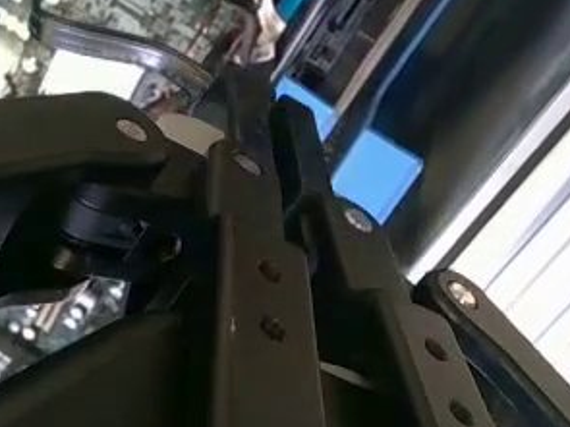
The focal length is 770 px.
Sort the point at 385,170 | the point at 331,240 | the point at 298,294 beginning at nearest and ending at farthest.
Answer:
the point at 298,294
the point at 331,240
the point at 385,170

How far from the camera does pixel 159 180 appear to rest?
0.12 metres

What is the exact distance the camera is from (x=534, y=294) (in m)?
0.42

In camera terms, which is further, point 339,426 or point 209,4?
point 209,4

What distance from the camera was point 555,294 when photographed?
41.6 centimetres

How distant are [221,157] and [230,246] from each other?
0.03 m

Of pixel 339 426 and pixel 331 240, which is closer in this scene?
pixel 339 426

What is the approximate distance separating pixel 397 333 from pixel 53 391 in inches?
1.68

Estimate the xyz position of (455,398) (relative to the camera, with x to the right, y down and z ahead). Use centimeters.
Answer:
(1.9, 2.0, 8.9)

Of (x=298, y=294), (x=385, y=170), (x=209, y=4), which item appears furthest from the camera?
(x=209, y=4)

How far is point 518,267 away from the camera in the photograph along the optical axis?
415 millimetres

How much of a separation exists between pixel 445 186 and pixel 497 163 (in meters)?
0.03

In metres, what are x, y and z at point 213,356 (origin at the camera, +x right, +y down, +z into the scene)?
(-0.007, 0.014, 0.078)

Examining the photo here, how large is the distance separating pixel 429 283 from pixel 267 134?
3.8 centimetres

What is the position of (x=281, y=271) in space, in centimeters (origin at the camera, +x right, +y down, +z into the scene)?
(-0.1, 0.7, 9.6)

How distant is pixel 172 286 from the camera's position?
103mm

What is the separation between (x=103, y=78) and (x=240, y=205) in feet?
0.96

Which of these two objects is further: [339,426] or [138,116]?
[138,116]

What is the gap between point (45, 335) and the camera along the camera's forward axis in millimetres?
462

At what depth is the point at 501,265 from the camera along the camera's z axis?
0.42m

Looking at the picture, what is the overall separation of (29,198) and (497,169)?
0.15 metres

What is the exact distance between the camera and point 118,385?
7.8cm

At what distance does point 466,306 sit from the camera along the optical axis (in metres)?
0.12
